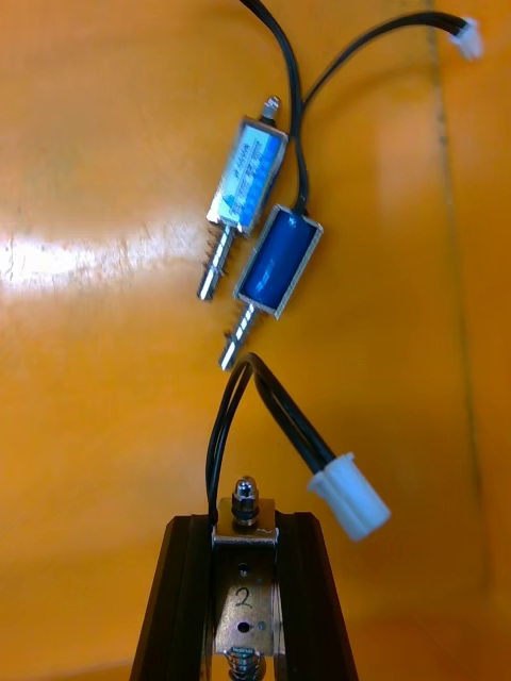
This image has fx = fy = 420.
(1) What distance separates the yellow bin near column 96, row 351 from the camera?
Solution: 142 mm
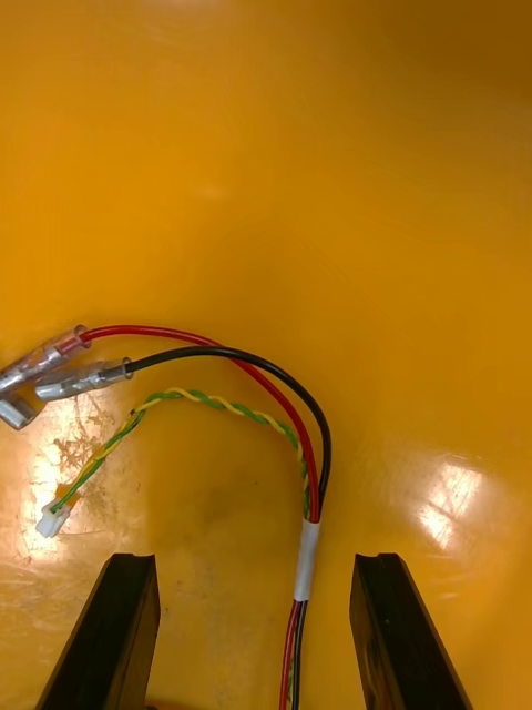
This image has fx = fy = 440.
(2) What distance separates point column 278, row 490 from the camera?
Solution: 110 mm
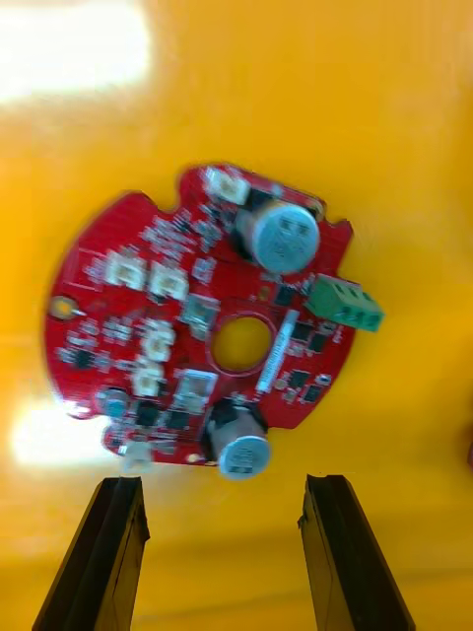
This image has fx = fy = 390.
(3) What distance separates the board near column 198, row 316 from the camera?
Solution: 106 mm
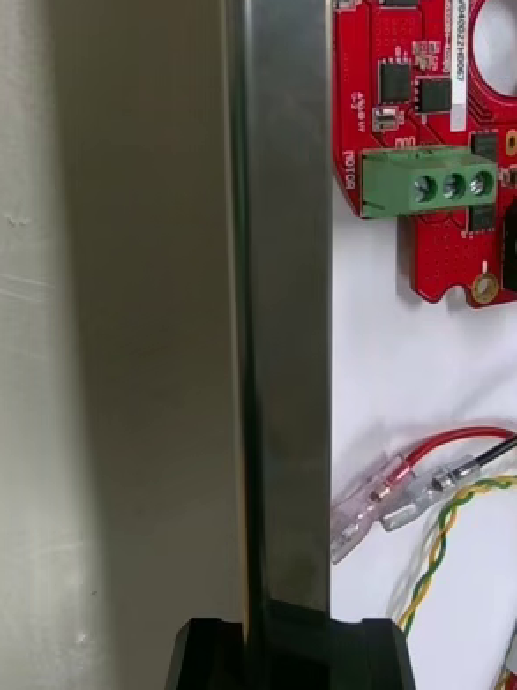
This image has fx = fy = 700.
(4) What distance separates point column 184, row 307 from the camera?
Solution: 117 mm
